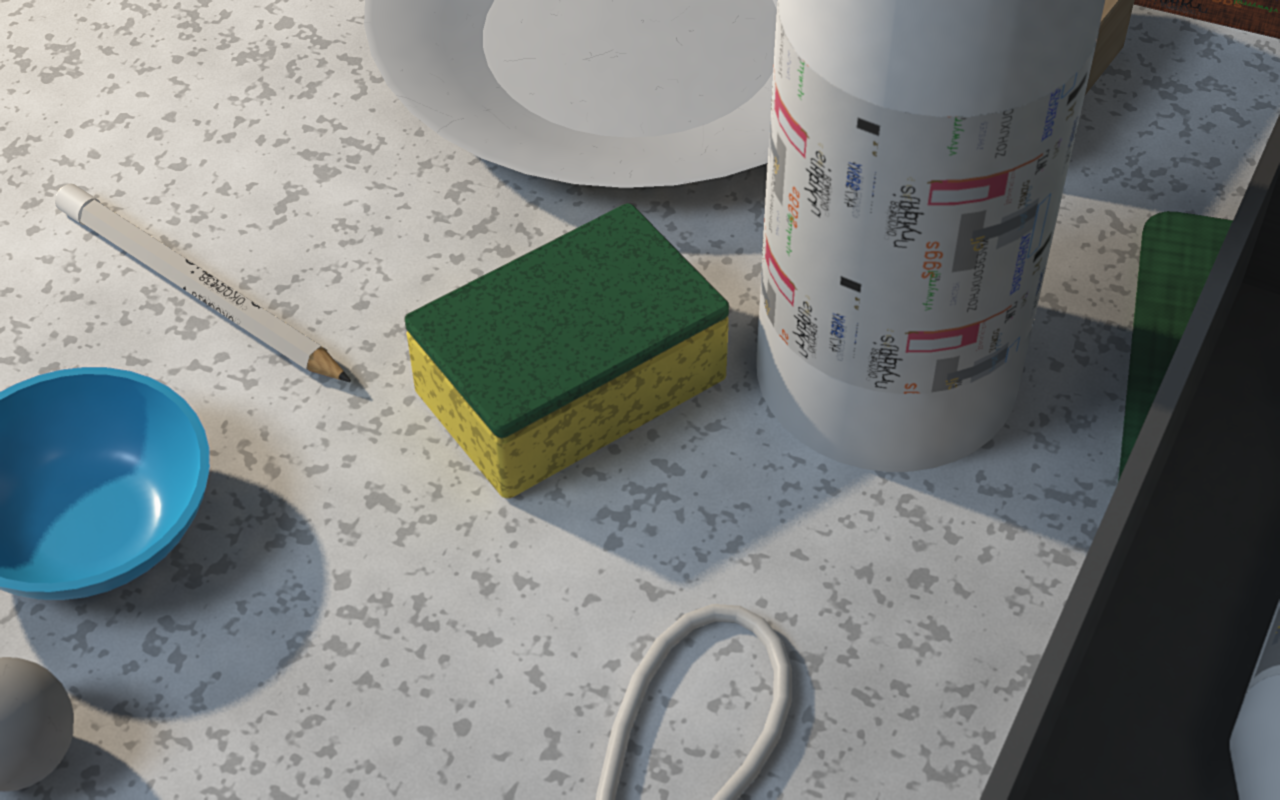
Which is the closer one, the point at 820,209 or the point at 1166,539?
the point at 820,209

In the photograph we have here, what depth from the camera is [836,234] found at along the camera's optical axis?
0.571 m

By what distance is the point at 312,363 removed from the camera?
66.5 centimetres

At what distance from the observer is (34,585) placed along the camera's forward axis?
0.585m

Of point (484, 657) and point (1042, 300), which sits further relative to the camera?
point (1042, 300)

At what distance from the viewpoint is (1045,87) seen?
52.6 cm

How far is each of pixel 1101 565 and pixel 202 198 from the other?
361 mm

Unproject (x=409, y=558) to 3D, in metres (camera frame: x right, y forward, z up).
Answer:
(-0.072, 0.624, -0.049)

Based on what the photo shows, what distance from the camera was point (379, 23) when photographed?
0.753 metres

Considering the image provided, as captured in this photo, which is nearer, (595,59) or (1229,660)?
(1229,660)

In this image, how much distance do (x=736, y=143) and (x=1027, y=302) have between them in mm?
155

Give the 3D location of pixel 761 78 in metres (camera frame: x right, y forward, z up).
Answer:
(0.046, 0.756, 0.122)

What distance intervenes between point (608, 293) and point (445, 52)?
164mm

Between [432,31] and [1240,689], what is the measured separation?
38.3 cm

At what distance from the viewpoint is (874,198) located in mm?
552

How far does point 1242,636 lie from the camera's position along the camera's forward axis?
1.966 ft

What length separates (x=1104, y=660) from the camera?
594 millimetres
